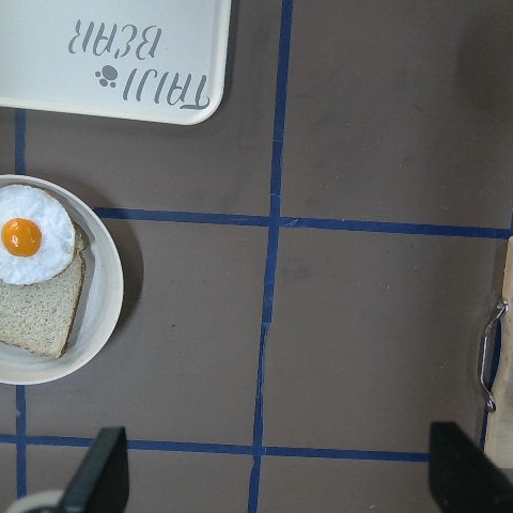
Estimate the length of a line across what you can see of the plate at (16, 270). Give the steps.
True span ≈ 20.0 cm
Opposite edges: (16, 175), (16, 384)
Apparent span = 384 - 175 = 209 px
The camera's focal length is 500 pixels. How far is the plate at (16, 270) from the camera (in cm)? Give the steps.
Distance = focal length · true span / apparent span = 500 · 20.0 / 209 = 47.8 cm
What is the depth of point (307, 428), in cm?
51.5
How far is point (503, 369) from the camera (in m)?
0.499
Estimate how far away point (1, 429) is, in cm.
51.3
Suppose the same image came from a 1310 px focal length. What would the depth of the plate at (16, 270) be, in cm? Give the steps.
Distance = focal length · true span / apparent span = 1310 · 20.0 / 209 = 125.4 cm
